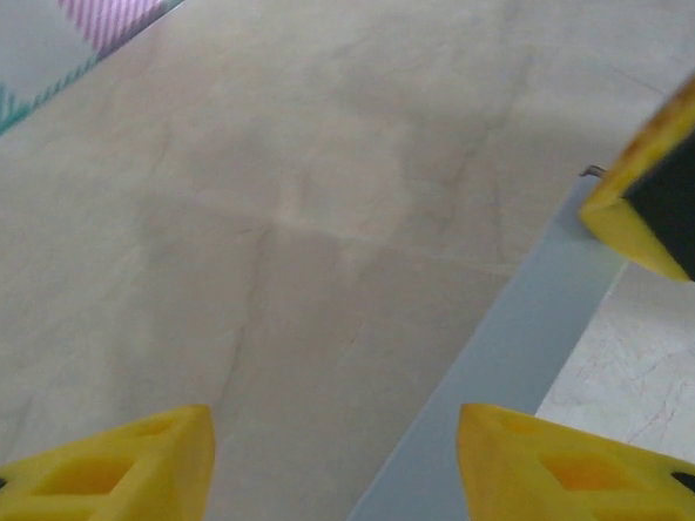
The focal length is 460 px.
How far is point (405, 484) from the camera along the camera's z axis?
15.2 cm

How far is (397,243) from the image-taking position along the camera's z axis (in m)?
0.328

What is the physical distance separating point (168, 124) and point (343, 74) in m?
0.159

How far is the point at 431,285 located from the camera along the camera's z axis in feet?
1.028

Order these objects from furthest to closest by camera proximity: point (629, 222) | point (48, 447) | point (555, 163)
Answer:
point (555, 163), point (48, 447), point (629, 222)

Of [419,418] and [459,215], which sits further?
[459,215]

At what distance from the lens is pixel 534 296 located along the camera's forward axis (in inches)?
6.68

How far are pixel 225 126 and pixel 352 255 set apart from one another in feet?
0.544

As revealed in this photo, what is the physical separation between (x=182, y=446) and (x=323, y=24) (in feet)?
1.418

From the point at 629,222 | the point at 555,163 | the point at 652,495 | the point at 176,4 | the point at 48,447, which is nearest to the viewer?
the point at 652,495

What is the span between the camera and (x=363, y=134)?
1.214 ft

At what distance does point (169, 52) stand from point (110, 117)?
0.088 m

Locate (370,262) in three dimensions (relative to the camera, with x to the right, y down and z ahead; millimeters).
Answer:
(16, 1, 324)

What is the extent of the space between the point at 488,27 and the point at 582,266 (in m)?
0.313

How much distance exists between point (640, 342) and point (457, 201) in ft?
0.476

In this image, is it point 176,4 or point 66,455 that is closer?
point 66,455

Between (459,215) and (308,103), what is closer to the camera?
(459,215)

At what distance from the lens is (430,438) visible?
15.6 cm

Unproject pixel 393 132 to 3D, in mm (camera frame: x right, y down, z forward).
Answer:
(37, -103, 368)

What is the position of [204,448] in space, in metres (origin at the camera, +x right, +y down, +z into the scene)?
(-0.027, 0.036, 0.088)

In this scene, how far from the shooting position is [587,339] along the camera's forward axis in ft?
0.950

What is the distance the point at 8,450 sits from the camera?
0.968ft

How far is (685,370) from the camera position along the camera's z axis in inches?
10.92
